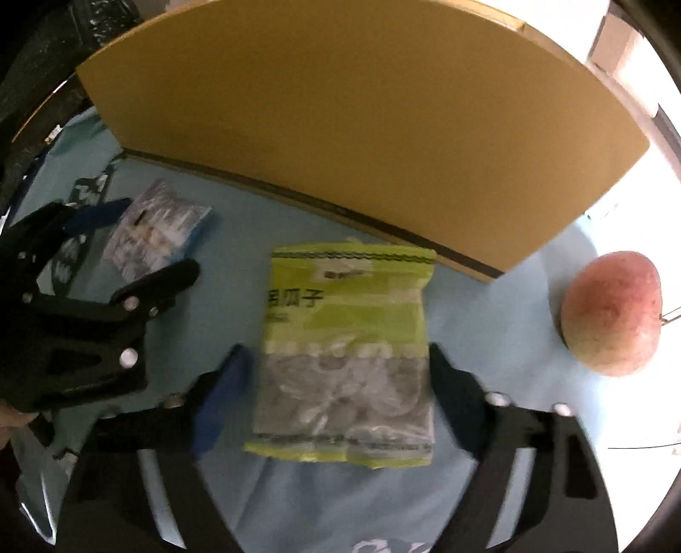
The spot at 422,414 appears at a camera distance of 94 mm.
The distance from the camera to the white packet @ 157,229 is 128 mm.
The camera sees the spot at 235,429 at a depth of 106 mm.
The distance from the camera to the spot at 302,281 is 123 mm.
The real-world distance between the spot at 302,281 and the white packet @ 157,229 is approximately 97 mm.
Seen from the camera, of the spot at 492,158 and the spot at 551,386 the further one is the spot at 551,386.
From the spot at 235,429 to the spot at 551,386 it is 181 mm.
